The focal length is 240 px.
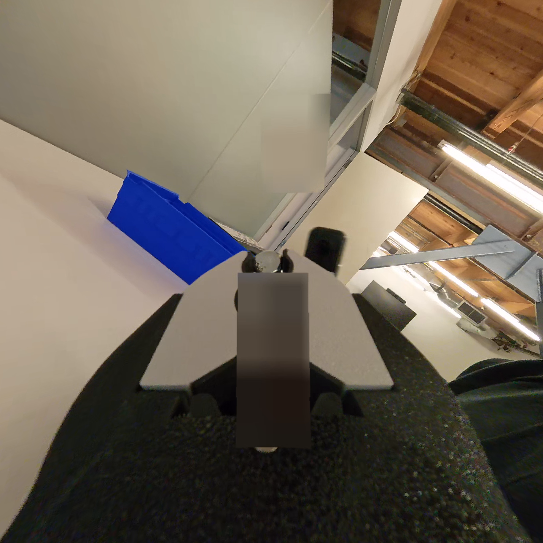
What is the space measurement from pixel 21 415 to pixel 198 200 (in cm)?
120.9

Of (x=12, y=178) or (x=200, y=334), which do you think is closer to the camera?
(x=200, y=334)

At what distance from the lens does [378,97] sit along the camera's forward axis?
219.6cm

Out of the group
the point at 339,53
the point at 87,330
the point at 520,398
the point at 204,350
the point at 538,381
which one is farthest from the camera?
the point at 339,53

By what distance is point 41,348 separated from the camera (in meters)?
0.176

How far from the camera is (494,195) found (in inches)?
118.25

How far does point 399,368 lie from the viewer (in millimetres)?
69

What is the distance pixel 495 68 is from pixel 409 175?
116.1cm

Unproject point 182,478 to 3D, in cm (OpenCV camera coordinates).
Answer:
(-1.7, 3.8, 4.3)

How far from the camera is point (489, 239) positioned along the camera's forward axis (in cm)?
304.0

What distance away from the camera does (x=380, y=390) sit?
6.3 centimetres

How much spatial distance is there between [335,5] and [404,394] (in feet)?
13.891

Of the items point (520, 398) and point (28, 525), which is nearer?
point (28, 525)

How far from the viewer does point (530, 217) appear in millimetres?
2931

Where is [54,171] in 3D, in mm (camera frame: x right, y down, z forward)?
(-432, -196, 471)

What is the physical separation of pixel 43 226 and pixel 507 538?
0.432 m

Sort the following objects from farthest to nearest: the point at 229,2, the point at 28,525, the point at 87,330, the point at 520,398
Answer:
the point at 229,2 → the point at 520,398 → the point at 87,330 → the point at 28,525

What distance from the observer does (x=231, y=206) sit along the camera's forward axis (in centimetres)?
154.7

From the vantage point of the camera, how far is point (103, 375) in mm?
64

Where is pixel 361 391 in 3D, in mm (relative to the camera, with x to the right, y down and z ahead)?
(23, 32, 63)

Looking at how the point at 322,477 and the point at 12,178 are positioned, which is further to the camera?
the point at 12,178

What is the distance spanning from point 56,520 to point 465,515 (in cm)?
6.9

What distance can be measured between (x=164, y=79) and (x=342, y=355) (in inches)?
37.74
